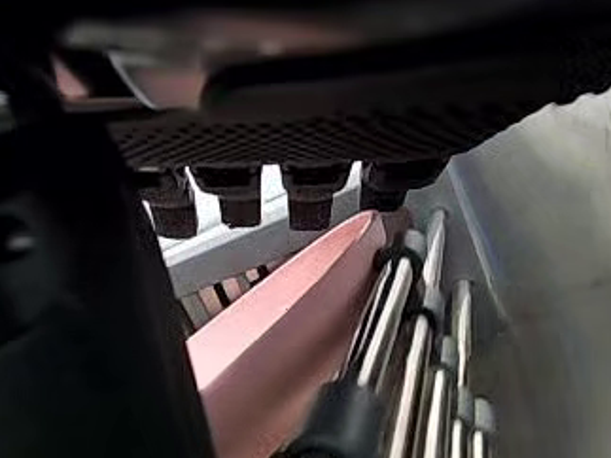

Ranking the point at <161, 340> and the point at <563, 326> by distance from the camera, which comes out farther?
the point at <563, 326>
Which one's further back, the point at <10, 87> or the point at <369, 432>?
the point at <369, 432>
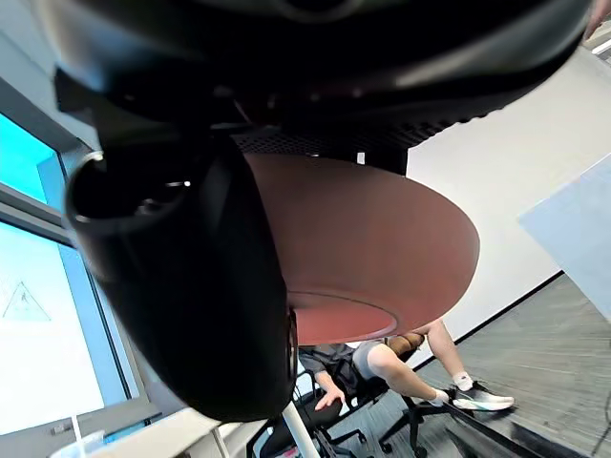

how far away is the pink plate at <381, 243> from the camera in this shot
8.3 cm
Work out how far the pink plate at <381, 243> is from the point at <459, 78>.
4.5 cm
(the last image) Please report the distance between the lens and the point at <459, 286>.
10.8 cm
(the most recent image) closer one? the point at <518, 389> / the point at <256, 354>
the point at <256, 354>
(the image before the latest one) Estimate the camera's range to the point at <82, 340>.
4.9 cm
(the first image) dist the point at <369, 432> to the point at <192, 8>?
5.7 cm
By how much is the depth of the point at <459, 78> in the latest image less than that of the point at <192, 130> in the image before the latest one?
2.4 cm
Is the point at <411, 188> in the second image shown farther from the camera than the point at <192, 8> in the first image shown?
yes
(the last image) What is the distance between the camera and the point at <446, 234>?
9.0 cm
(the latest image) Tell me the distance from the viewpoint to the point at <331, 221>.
7.9 cm
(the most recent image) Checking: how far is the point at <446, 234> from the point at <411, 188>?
2.0 cm
